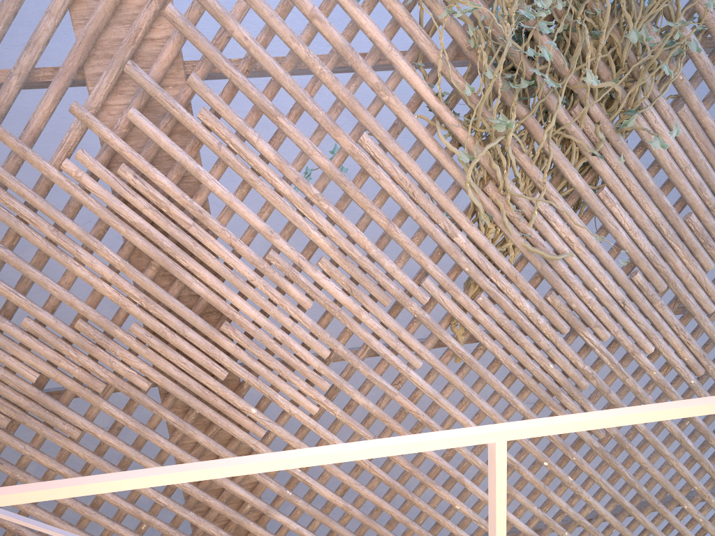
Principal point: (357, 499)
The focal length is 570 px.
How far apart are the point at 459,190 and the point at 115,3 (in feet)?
3.23

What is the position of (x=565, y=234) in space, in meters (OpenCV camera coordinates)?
(0.64, -0.82, 1.77)

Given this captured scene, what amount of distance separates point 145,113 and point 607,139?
1.32 meters

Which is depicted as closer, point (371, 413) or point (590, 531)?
point (371, 413)

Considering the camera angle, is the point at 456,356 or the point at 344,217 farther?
the point at 456,356

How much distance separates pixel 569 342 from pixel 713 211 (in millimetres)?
588

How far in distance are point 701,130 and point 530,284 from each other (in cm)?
65

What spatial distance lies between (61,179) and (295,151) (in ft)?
5.58

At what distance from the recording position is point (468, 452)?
198 centimetres

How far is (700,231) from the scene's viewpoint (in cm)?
186

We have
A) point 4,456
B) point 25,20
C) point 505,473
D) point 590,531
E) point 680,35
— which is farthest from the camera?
point 4,456

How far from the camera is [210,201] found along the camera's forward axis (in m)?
2.85

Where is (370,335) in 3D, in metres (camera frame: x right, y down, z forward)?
(0.04, -0.50, 1.75)

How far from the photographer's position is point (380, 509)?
2045mm

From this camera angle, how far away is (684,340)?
201 centimetres

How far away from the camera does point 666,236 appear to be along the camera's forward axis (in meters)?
1.85

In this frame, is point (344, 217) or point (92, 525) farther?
point (92, 525)

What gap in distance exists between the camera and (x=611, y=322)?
1.91 metres

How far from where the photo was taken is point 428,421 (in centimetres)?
190

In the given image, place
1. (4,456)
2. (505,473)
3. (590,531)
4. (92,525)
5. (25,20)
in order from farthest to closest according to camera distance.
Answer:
(92,525)
(4,456)
(25,20)
(590,531)
(505,473)

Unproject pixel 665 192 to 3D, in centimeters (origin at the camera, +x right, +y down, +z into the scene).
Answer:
(99, -99, 185)

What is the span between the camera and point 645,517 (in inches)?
89.0

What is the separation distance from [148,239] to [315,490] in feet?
2.88
